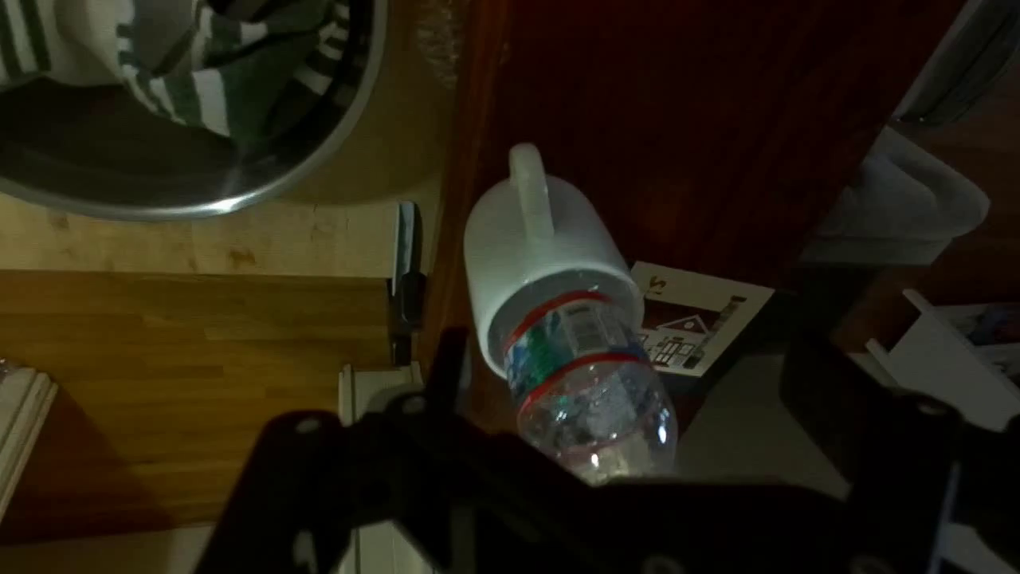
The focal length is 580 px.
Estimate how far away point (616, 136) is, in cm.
33.3
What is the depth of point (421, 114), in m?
0.457
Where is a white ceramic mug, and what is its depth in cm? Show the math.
Position in the image: (536, 236)
Edges: (467, 277), (604, 227)
Span in the image = √((604 - 467)² + (277 - 227)²) = 146 px
Physical span ≈ 7.4 cm
Distance = focal length · physical span / span in the image = 580 · 7.4 / 146 = 29.4 cm
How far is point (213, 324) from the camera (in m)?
1.714
